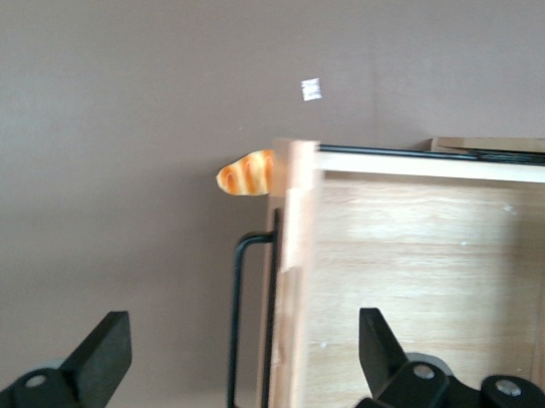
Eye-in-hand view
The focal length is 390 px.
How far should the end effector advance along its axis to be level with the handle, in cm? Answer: 14 cm
